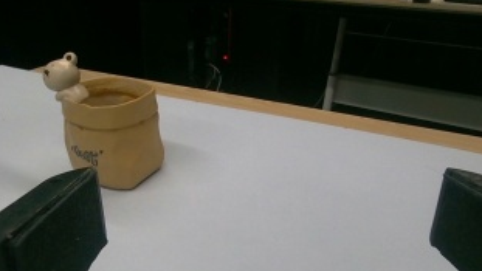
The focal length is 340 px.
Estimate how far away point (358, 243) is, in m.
0.24
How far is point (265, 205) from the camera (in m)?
0.28
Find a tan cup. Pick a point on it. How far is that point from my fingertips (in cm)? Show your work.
Where the fingertips would meet: at (266, 189), depth: about 11.2 cm
Tan cup: at (112, 130), depth: about 25.6 cm
Forward = object depth - fingertip depth = 25.6 - 11.2 = 14.4 cm
Right of the fingertips: about -10.6 cm
Down from the fingertips: about -3.6 cm
Straight-line distance = sqrt(forward^2 + right^2 + down^2) = sqrt(14.4^2 + (-10.6)^2 + (-3.6)^2) = 18.2 cm
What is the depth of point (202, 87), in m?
1.98
